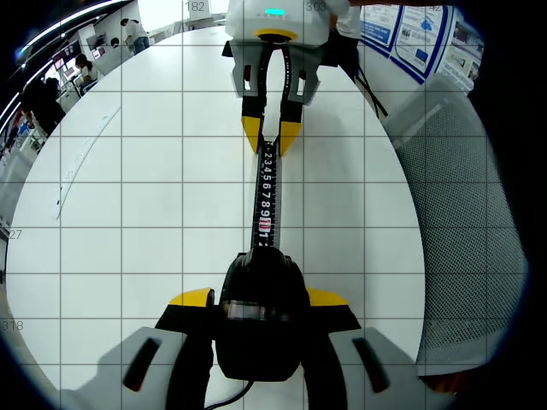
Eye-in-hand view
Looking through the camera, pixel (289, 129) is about 177 millimetres away.
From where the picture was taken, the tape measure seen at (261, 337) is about 61 millimetres away.
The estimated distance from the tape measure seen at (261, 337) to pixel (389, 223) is 192 millimetres.
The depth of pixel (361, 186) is 198 millimetres.
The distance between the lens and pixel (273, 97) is 271 millimetres.
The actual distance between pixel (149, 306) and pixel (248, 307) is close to 130 millimetres.
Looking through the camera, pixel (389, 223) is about 178 millimetres away.
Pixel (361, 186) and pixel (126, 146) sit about 351 millimetres from each other.
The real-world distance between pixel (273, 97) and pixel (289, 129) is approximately 143 millimetres.
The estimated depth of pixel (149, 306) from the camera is 127 millimetres.
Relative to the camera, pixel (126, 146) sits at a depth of 213 millimetres.
